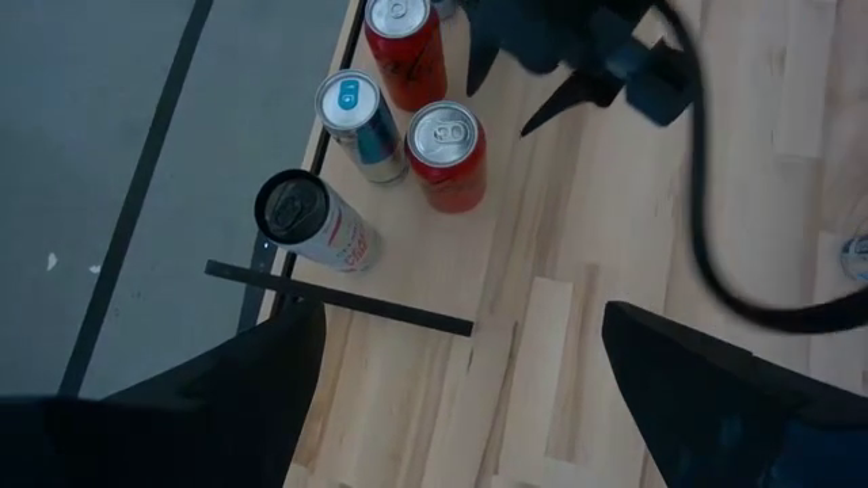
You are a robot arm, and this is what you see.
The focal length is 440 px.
State the lateral offset of the blue-topped can at (354, 110) with respect to the gripper tips. Left: 7.4 cm
For the fingers to point straight at the red cola can at (408, 38), how much horizontal and vertical travel is needed? Left: 3.4 cm and up: 9.5 cm
how far is the blue-topped can at (354, 110) in front of gripper along the direction its pointing Approximately 25.6 cm
In the wrist image, what vertical offset does the blue-topped can at (354, 110) have from the end effector's pointing axis? Up: 4.0 cm
State whether the dark-topped can at (308, 221) appears left or right of the gripper. Left
